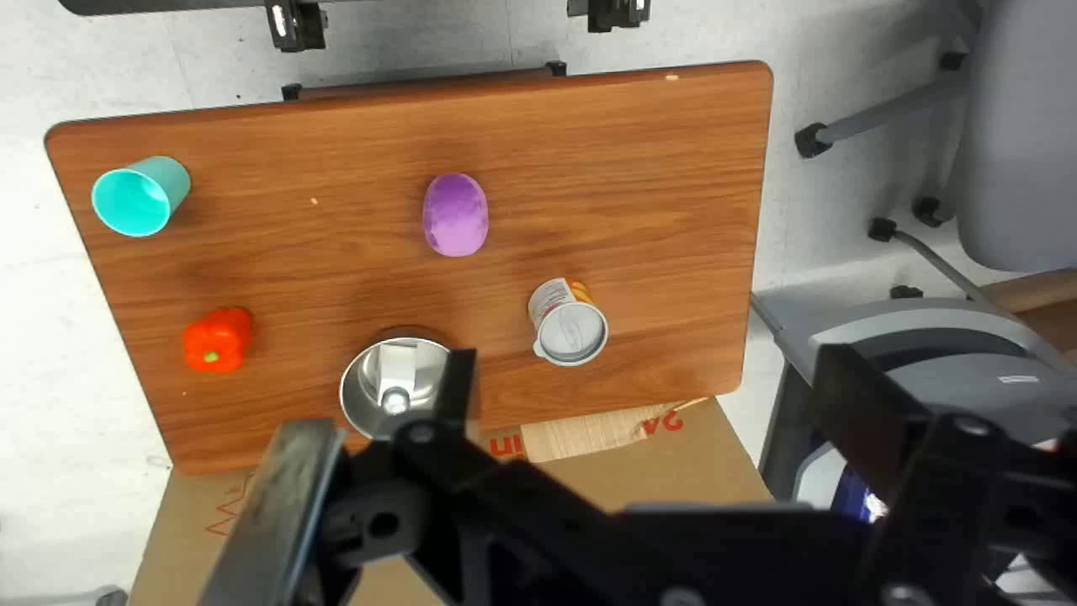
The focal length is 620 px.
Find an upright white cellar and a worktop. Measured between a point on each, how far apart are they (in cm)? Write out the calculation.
Upright white cellar: at (396, 369), depth: about 55.4 cm
Worktop: at (656, 169), depth: about 55.9 cm
Difference across the image: about 29.6 cm
Depth difference = 55.9 - 55.4 = 0.5 cm
Distance = sqrt(difference across the image^2 + depth difference^2) = sqrt(29.6^2 + 0.5^2) = 29.6 cm
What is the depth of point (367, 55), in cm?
111.3
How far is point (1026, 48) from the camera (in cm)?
84.7
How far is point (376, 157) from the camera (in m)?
0.515
